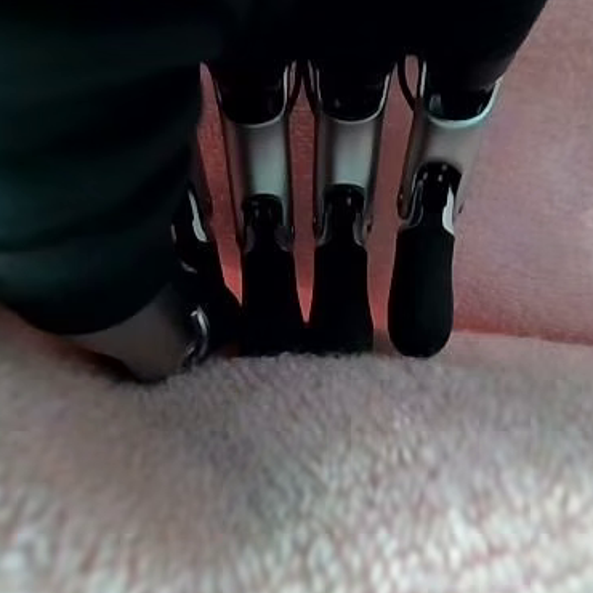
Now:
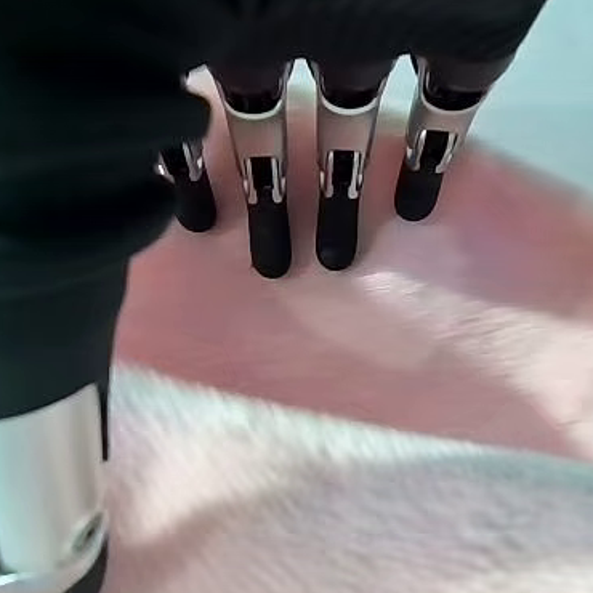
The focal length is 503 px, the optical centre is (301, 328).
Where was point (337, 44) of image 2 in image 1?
on the gripper
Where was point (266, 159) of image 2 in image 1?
moved
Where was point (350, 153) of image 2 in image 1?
moved
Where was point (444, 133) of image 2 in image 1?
moved
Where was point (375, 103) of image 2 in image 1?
on the gripper
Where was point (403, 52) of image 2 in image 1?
on the gripper
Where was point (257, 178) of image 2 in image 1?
moved
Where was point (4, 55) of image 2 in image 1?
on the gripper
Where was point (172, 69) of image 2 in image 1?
on the gripper
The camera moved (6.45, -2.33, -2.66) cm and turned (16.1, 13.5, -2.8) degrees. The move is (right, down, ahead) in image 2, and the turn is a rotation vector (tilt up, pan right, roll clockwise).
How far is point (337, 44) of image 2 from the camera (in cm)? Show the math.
Same point in image 1: it moves with the camera, so can't triangulate
Depth by eye ≈ 7.9 cm
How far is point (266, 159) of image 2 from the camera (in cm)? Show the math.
Same point in image 1: it moved, so can't triangulate
Depth by eye ≈ 12.5 cm
